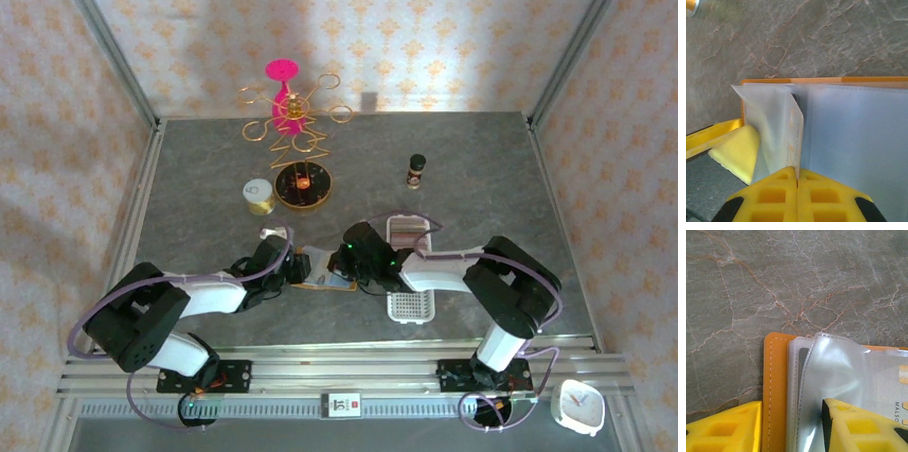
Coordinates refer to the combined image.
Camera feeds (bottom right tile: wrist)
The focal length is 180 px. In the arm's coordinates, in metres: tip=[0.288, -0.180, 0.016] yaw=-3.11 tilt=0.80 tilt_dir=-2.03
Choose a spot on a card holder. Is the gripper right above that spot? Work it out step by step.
Card holder: pixel (774, 387)
Where the gripper would land: (795, 408)
Offset right in the image: about -0.012 m
Offset up in the image: about 0.011 m
Image right, in the arm's axes = (cos(yaw), sin(yaw)) = (cos(-3.11), sin(-3.11)) = (-1.000, -0.032)
Image up, in the arm's axes = (-sin(yaw), cos(yaw)) = (0.032, -1.000)
Move = offset right * image right + offset up * image up = -0.012 * (-1.000, -0.032) + 0.011 * (0.032, -1.000) = (0.012, -0.011) m
Target = tip + move = (0.288, -0.180) + (0.012, -0.011) = (0.300, -0.191) m
Distance to move = sqrt(0.012^2 + (-0.011)^2) = 0.016 m
Lined up (within 0.02 m)? 0.016 < 0.02, so yes
